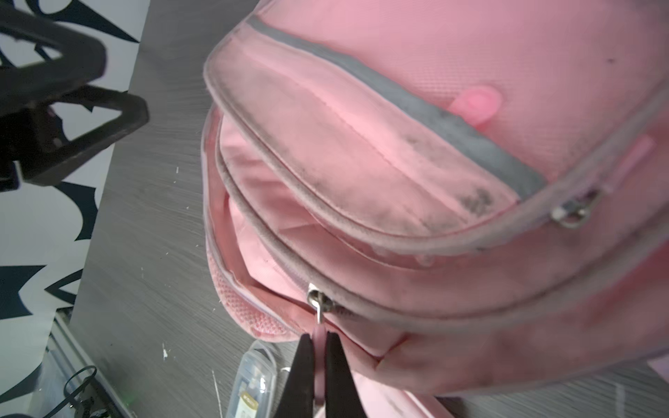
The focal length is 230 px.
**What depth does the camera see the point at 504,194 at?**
71 mm

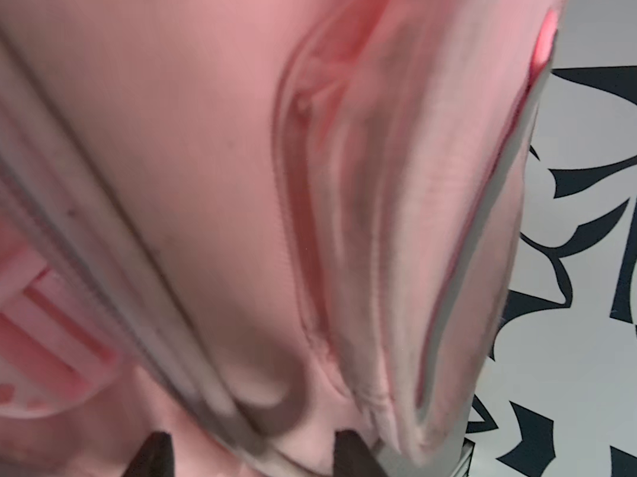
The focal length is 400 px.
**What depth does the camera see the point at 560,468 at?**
676 mm

